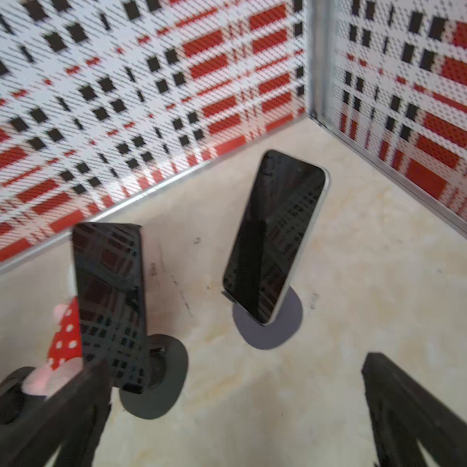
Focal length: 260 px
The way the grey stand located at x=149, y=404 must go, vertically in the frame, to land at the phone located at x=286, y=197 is up.
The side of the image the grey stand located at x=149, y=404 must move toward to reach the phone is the right.
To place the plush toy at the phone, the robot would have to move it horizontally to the right in the image.
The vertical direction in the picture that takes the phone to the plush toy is down.
